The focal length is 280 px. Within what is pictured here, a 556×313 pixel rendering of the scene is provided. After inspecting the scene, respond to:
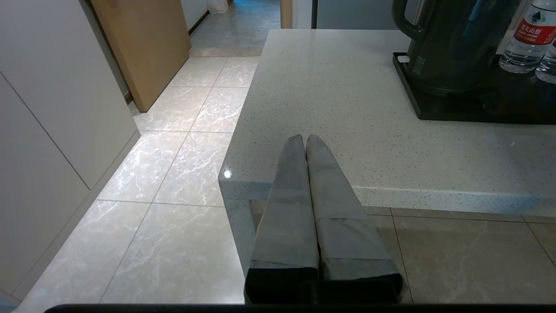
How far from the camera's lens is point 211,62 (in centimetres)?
270.0

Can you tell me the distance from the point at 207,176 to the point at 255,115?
3.876 feet

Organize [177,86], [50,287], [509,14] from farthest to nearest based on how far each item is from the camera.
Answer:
[177,86], [50,287], [509,14]

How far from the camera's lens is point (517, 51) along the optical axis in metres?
0.532

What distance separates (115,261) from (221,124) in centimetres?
106.2

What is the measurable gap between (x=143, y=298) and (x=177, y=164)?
76.1cm

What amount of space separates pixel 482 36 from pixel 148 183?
1595 mm

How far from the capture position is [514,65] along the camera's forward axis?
54.6cm

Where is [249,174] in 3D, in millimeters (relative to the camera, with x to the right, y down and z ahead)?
(-38, 19, 410)

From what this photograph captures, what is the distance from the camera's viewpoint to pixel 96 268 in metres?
1.257

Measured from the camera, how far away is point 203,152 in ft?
5.782

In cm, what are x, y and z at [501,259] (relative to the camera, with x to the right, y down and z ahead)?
(90.2, 39.1, 110.8)

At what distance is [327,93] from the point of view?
0.544 metres

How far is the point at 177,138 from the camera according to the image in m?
1.874

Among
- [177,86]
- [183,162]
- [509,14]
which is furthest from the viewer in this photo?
[177,86]

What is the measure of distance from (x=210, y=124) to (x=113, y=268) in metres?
1.074

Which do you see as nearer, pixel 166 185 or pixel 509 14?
pixel 509 14

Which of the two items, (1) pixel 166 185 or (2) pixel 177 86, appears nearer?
(1) pixel 166 185

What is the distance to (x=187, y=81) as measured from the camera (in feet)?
7.917

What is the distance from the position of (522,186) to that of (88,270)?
1.536 m

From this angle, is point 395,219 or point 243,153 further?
point 395,219

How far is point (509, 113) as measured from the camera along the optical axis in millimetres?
460

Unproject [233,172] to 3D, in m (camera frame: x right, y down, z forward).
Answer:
(-0.062, 0.017, 0.414)
